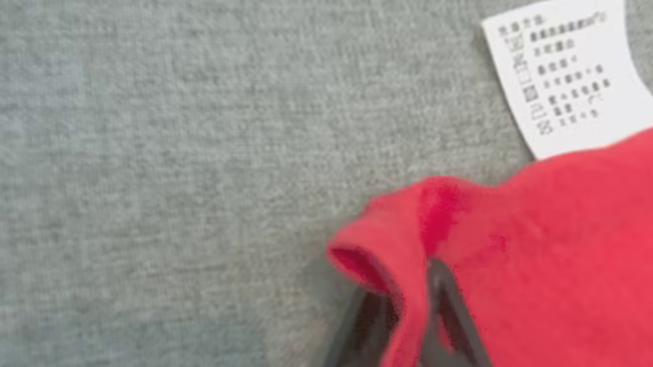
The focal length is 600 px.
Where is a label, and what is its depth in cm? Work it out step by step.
Pixel: (582, 102)
Edge pixels: (550, 0), (598, 146)
Apparent span = sqrt((598 - 550)^2 + (146 - 0)^2) = 154 px
True span: about 2.9 cm
Depth = focal length * true span / apparent span = 600 * 2.9 / 154 = 11.3 cm
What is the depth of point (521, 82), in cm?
10.7
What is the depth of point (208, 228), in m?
0.089
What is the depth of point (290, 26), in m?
0.099
